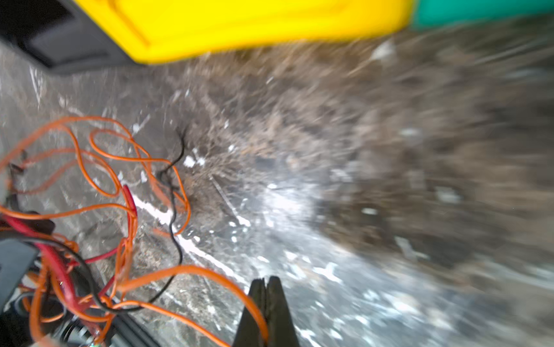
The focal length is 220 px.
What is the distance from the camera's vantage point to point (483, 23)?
7.3 centimetres

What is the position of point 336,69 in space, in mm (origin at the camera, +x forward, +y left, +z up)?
(95, -26, 43)

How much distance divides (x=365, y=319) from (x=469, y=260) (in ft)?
0.185

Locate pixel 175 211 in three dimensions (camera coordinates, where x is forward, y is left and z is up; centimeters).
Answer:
(17.5, 8.3, -2.9)

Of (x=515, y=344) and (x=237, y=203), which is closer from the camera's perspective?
(x=515, y=344)

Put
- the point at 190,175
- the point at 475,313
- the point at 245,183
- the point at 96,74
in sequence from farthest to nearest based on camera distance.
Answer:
1. the point at 96,74
2. the point at 190,175
3. the point at 245,183
4. the point at 475,313

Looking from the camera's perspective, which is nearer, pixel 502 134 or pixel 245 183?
pixel 502 134

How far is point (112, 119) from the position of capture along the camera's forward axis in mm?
187

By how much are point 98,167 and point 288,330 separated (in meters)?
0.251

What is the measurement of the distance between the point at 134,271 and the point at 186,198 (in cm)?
14.0

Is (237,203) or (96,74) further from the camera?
(96,74)

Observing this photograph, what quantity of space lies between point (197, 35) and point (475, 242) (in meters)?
0.133

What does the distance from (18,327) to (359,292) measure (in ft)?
1.386

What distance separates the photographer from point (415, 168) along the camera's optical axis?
3.61 inches

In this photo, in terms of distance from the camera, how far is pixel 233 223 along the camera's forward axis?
14.7 cm

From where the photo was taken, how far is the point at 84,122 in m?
0.213

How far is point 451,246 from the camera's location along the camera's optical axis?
93 mm

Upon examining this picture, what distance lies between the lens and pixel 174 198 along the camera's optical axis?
172mm

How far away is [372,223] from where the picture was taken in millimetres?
105

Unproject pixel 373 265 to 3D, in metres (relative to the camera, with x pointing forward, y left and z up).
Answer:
(0.110, -0.046, -0.041)

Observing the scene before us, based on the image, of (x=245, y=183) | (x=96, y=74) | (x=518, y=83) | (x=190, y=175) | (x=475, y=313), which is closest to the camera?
(x=518, y=83)

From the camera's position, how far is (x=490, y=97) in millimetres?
76
